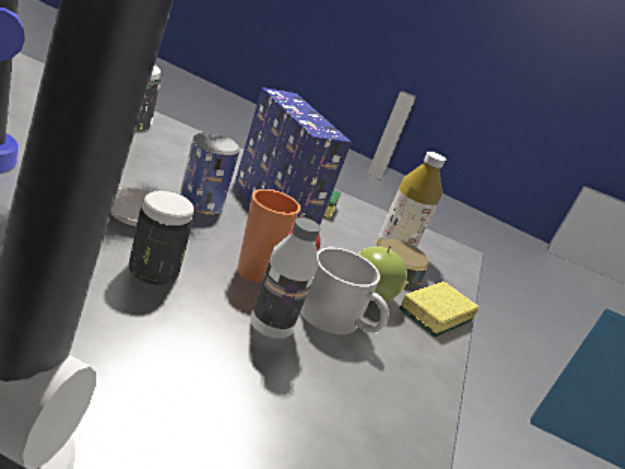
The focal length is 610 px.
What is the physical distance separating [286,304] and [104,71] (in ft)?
1.382

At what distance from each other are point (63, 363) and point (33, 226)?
0.105m

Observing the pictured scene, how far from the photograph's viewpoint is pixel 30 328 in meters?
0.367

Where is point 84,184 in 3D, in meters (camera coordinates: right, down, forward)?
(-0.133, -0.029, 0.345)

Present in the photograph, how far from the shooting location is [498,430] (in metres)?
2.220

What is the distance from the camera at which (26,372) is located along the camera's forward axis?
1.238 ft

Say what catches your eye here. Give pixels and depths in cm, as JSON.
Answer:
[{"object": "bottle", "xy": [415, 203], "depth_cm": 97.6}, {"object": "cup", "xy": [265, 230], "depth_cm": 77.2}, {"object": "mug", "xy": [340, 298], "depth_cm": 74.8}, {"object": "sponge", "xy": [439, 308], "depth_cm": 86.1}]

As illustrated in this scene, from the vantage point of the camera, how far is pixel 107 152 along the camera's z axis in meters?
0.345

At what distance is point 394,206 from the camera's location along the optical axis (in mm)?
1004

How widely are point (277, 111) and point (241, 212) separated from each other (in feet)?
0.560

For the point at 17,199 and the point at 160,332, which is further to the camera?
the point at 160,332

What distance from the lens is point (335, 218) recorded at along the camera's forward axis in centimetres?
108.0

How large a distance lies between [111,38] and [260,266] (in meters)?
0.507

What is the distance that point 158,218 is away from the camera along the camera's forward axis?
690mm

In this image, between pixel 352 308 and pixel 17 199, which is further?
pixel 352 308

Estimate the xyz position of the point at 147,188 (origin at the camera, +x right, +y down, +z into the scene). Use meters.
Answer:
(-0.262, -0.073, 0.949)

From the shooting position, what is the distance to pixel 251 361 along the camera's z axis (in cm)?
67.3
